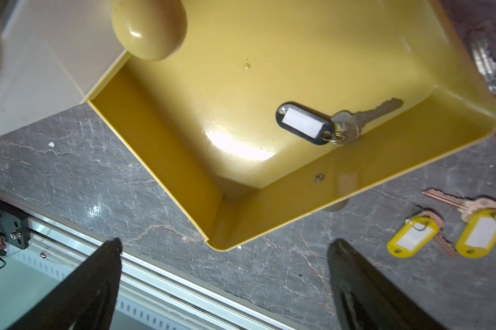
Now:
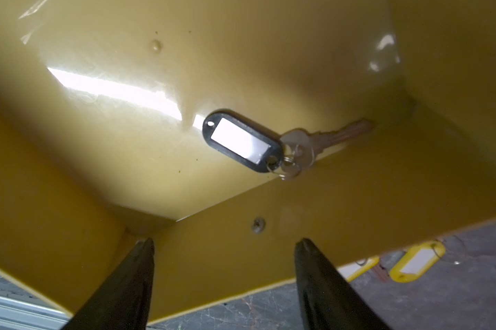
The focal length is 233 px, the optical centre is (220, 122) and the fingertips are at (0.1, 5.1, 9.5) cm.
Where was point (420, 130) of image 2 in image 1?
[437, 101]
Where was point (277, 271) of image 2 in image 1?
[333, 197]
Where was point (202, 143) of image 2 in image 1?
[276, 126]
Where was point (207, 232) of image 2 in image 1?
[283, 189]
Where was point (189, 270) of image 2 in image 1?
[272, 210]
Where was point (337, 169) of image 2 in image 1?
[376, 136]
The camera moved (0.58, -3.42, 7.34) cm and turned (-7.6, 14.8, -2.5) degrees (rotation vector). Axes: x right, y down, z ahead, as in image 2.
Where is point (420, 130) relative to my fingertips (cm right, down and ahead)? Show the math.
Same point in image 1: (437, 101)
Lens distortion: small
With the camera's turn undone = (437, 101) rotated by (7.6, -14.8, 2.5) degrees = (348, 82)
Parallax in x = 348 - 420 = -72 px
Pixels from centre = 348 - 220 = 128 px
Depth = (focal length × move right - pixels from centre × move ahead) / parallax = (233 × 0.58 - 128 × 7.34) / (-72) = (135.14 - 939.52) / (-72) = -804.38 / (-72) = 11.2 cm
Right of the camera = (x - centre x) × depth / focal length = (420 - 220) × 11.2 / 233 = 9.6 cm
Down from the camera = (y - centre y) × depth / focal length = (130 - 122) × 11.2 / 233 = 0.4 cm
From the fingertips = (right, down, depth) - fingertips = (9.6, 0.4, 11.2) - (0.1, 5.1, 9.5) = (9.5, -4.7, 1.7) cm
Would the fingertips close on that exact spot? no
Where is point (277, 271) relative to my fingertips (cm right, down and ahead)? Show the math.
Same point in image 1: (333, 197)
Lens distortion: small
With the camera's turn undone = (333, 197) rotated by (7.6, -14.8, 2.5) degrees = (261, 162)
Parallax in y = 162 - 271 = -109 px
Pixels from centre = 162 - 122 = 40 px
Depth = (focal length × move down - pixels from centre × move ahead) / parallax = (233 × (-3.42) - 40 × 7.34) / (-109) = (-796.86 - 293.6) / (-109) = -1090.46 / (-109) = 10.0 cm
Right of the camera ≈ 2.5 cm
Down from the camera ≈ 6.0 cm
From the fingertips = (right, down, depth) - fingertips = (2.5, 6.0, 10.0) - (0.1, 5.1, 9.5) = (2.4, 0.9, 0.5) cm
Would the fingertips close on that exact spot? maybe
